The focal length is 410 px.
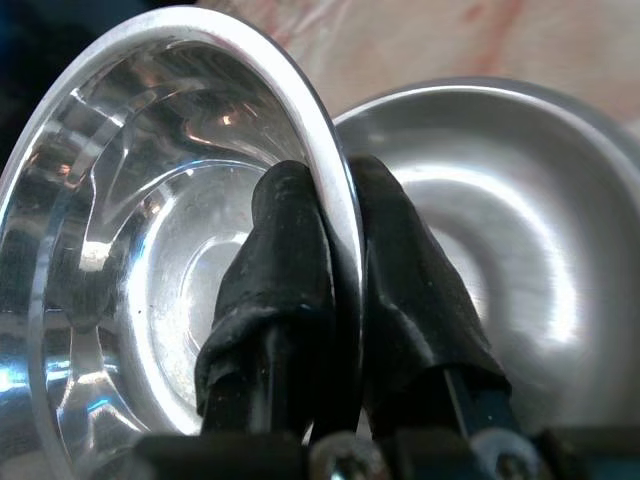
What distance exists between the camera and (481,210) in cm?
16.1

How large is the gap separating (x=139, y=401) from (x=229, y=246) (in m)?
0.063

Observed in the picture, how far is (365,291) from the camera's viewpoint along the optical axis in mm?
60

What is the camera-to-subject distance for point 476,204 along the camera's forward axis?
16.3 centimetres

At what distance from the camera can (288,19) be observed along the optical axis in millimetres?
401

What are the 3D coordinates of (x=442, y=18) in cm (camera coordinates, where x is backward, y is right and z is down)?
(-26.1, 7.9, -14.0)

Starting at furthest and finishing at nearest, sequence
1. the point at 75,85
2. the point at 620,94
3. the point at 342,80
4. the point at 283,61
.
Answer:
the point at 342,80 → the point at 620,94 → the point at 75,85 → the point at 283,61

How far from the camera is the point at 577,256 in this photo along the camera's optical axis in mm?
132

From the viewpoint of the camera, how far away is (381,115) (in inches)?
7.44

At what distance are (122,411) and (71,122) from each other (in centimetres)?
9.7

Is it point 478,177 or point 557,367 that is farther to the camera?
point 478,177

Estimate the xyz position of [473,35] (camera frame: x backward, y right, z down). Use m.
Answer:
(-0.238, 0.090, -0.118)

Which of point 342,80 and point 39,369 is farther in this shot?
point 342,80

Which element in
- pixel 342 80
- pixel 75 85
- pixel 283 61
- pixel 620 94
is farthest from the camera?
pixel 342 80

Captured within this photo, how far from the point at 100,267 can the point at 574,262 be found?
16.5cm

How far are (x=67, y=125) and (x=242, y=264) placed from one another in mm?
104

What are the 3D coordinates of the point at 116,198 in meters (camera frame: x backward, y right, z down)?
(-0.144, -0.073, -0.013)

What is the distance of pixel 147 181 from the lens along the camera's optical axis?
0.464ft

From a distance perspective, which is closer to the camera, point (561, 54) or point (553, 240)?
point (553, 240)

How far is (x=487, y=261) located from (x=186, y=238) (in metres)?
0.111

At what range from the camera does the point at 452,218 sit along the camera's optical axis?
168 mm

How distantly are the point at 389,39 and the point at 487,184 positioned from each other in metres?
0.176

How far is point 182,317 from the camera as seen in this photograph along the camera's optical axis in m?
0.139
